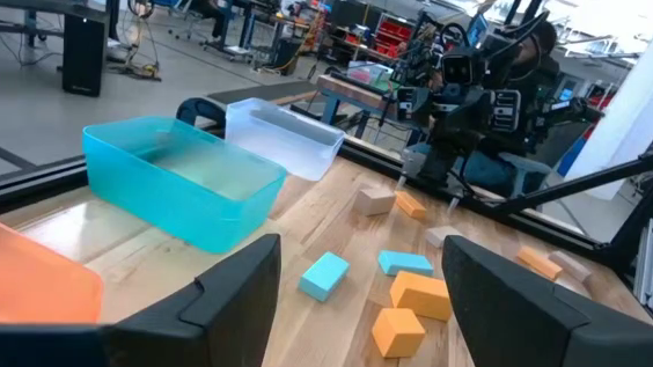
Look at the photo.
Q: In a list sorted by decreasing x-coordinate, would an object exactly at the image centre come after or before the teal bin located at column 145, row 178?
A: Before
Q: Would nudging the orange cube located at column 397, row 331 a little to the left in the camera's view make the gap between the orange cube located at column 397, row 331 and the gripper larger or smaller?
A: Smaller
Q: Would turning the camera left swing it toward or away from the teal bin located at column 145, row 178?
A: Toward
